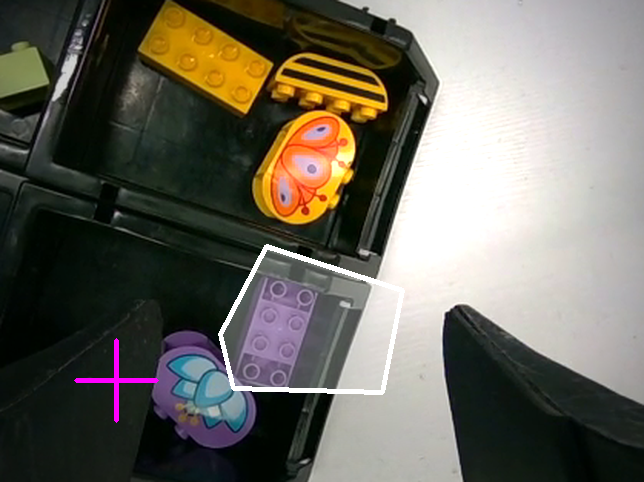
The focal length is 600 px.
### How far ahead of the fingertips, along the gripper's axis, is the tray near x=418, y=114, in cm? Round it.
19 cm

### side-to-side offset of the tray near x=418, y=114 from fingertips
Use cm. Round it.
6 cm right

